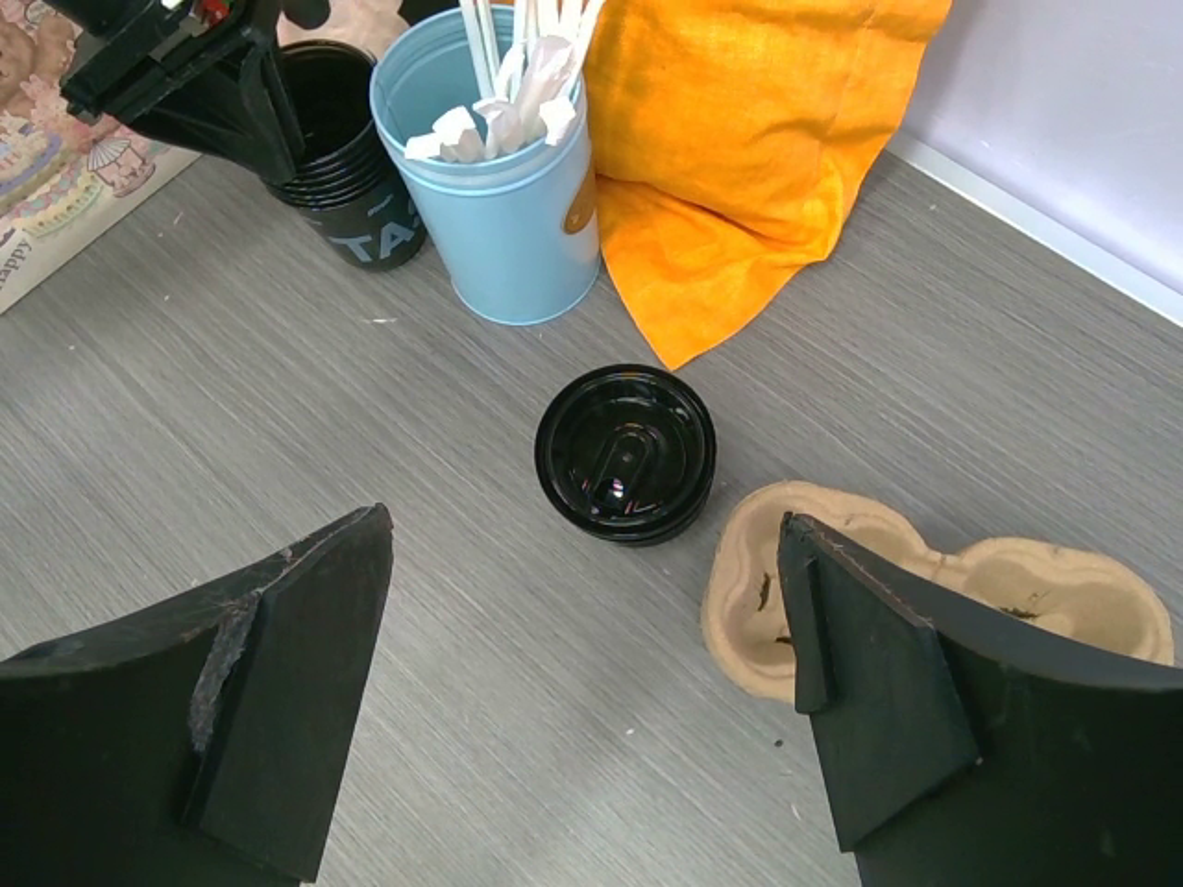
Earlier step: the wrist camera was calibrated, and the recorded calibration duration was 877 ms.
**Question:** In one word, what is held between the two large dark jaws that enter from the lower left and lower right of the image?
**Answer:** Nothing

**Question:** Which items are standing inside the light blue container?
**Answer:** White paper-wrapped straws

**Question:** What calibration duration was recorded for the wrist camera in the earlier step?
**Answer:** 877 ms

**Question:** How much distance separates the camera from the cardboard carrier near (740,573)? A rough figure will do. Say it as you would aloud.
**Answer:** thirty-six centimetres

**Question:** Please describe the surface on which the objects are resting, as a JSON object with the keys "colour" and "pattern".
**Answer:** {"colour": "grey", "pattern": "wood grain"}

